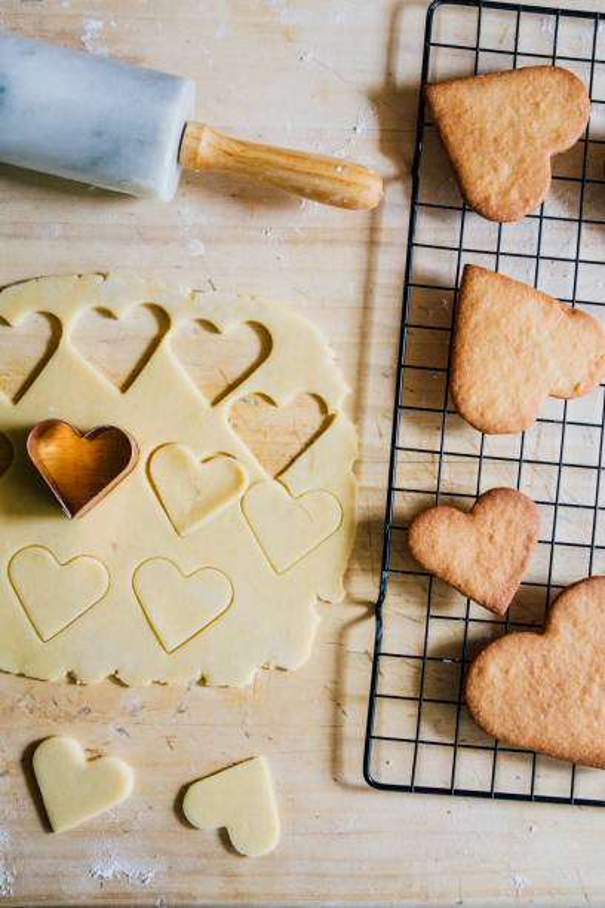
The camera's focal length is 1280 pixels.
Distance of the copper heart cookie cutter from the lens?
Somewhere near 635mm.
How far off is the heart-shaped hole in dough at x=220, y=355 from whoever took this picture?
Looks like 657mm.
In the real world, how long is the wooden rolling pin handle?
It comes to about 100mm.
To pick up the pale yellow dough at x=77, y=782, how wide is it across?
Roughly 49mm.
